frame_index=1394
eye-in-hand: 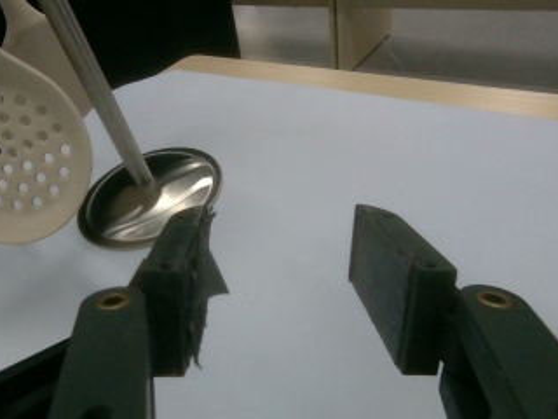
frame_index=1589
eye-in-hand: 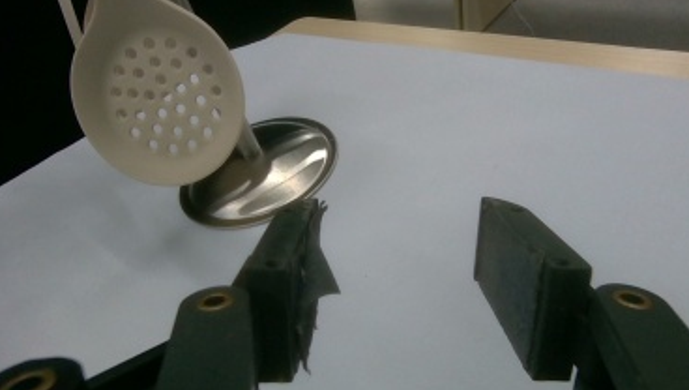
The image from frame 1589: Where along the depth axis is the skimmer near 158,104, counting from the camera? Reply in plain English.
Estimated at 28.9 centimetres.
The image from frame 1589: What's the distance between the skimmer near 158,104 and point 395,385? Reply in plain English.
Just about 23.9 centimetres.
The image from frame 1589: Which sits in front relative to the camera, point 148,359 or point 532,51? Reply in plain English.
Pretty sure it's point 148,359.
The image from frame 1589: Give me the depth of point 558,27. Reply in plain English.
That's 165.0 centimetres.
